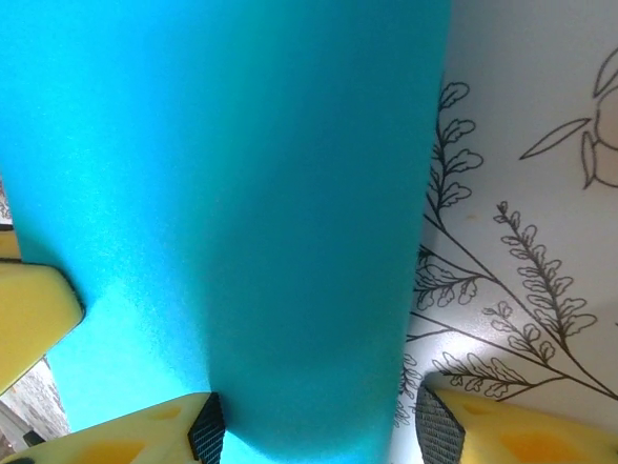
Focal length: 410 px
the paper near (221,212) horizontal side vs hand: left
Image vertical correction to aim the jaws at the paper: up
